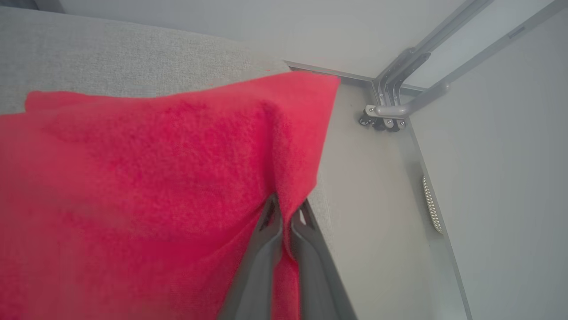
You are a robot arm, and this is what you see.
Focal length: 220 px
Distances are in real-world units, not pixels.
The vector from point column 175, row 41 to point column 327, row 17 has a length of 18 inches.
The estimated depth of point column 446, row 50 from the camera is 24 inches.
Point column 327, row 17 lies at roughly 22 inches from the camera.
The z-distance from the camera to point column 186, row 38 is 11 inches.
Point column 175, row 41 lies at roughly 10 inches from the camera.
Between point column 491, row 26 and point column 232, row 65, the lens is nearest to point column 232, row 65.
The depth at point column 316, row 51 is 26 inches.
